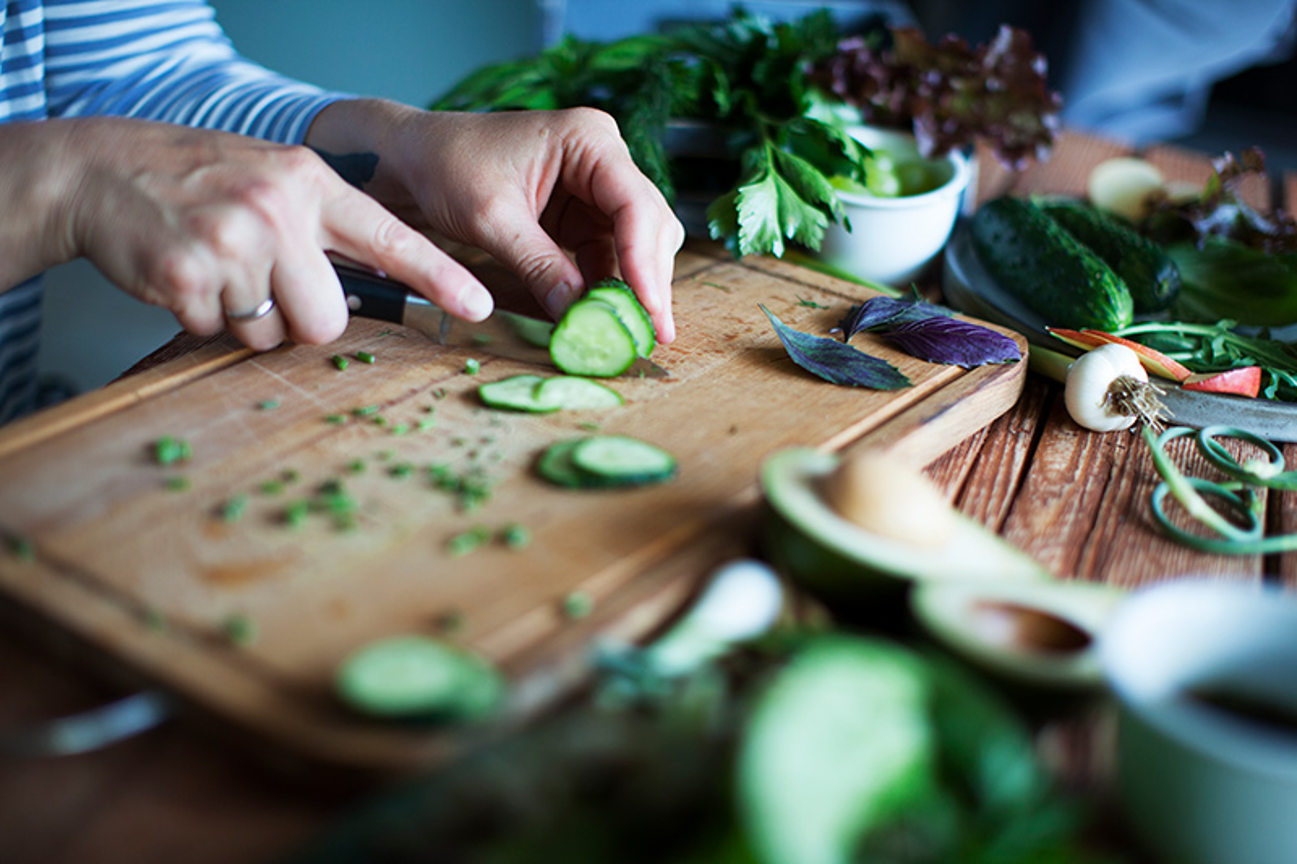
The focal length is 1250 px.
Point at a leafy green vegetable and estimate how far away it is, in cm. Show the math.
Location: (950, 91)
Edges: (817, 62), (1057, 114)
Size in the image = √((1057 - 817)² + (114 - 62)²) = 246 px
True size ≈ 14.6 cm
Depth = focal length · true size / size in the image = 1250 · 14.6 / 246 = 74.2 cm
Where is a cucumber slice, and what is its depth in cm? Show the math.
Location: (419, 680)
Edges: (338, 673), (503, 688)
Size in the image = √((503 - 338)² + (688 - 673)²) = 166 px
True size ≈ 4.8 cm
Depth = focal length · true size / size in the image = 1250 · 4.8 / 166 = 36.1 cm
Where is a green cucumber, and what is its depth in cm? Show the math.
Location: (1048, 268)
Edges: (975, 213), (1127, 325)
Size in the image = √((1127 - 975)² + (325 - 213)²) = 189 px
True size ≈ 9.6 cm
Depth = focal length · true size / size in the image = 1250 · 9.6 / 189 = 63.5 cm
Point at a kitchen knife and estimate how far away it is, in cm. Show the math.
Location: (458, 329)
Edges: (338, 278), (665, 375)
Size in the image = √((665 - 338)² + (375 - 278)²) = 341 px
True size ≈ 15.6 cm
Depth = focal length · true size / size in the image = 1250 · 15.6 / 341 = 57.2 cm
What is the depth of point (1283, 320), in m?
0.628
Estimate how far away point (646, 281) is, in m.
0.579
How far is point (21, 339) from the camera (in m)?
0.646
